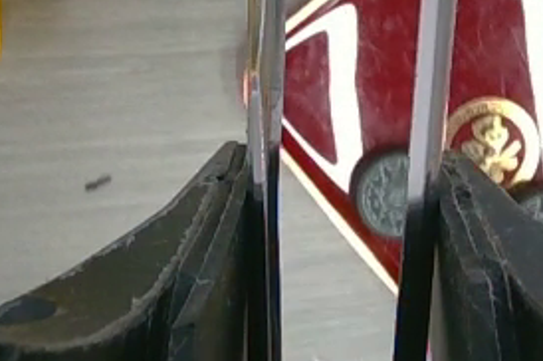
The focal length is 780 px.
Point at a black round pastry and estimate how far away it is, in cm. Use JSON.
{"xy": [377, 195], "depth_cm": 38.7}
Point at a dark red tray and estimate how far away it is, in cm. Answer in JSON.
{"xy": [542, 60], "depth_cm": 40.4}
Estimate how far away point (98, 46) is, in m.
0.371
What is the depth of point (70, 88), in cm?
37.2
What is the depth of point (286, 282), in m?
0.401
